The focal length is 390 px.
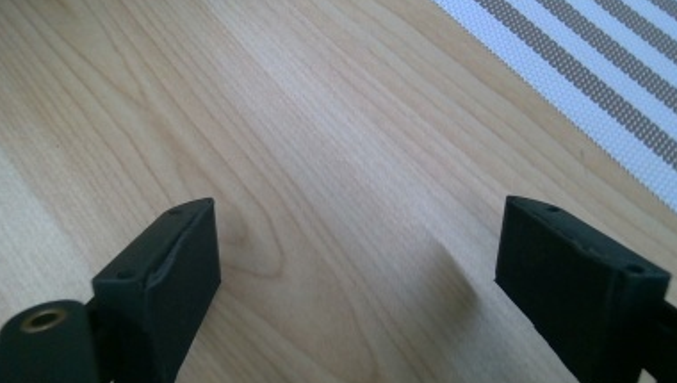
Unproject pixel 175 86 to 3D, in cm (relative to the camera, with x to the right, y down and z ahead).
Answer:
(-5.2, -3.3, 12.1)

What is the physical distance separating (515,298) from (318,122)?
0.07 m

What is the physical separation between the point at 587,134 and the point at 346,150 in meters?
0.09

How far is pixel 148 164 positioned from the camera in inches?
4.34

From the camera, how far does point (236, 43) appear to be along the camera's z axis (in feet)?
0.43

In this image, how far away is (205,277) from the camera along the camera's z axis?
0.260ft

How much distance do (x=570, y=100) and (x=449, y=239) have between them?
0.247 feet

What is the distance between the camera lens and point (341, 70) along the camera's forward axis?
0.436 feet

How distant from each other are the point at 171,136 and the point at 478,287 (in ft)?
0.33

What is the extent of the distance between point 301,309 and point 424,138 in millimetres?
67

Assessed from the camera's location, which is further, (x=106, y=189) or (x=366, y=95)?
(x=366, y=95)

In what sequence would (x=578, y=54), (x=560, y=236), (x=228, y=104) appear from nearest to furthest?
1. (x=560, y=236)
2. (x=228, y=104)
3. (x=578, y=54)

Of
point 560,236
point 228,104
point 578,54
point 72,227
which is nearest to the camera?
point 560,236

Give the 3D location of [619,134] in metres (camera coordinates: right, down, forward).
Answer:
(0.100, -0.020, 0.140)

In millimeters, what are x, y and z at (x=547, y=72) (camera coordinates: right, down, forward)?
(78, -45, 146)

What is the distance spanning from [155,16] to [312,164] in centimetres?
7.6

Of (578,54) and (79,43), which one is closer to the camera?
(79,43)

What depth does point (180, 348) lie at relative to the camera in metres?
0.07

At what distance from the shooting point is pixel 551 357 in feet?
0.35

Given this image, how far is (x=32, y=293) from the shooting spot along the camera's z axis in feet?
0.31

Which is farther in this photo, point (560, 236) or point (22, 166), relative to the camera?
point (22, 166)

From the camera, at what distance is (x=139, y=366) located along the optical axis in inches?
2.35

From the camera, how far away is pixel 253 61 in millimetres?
129
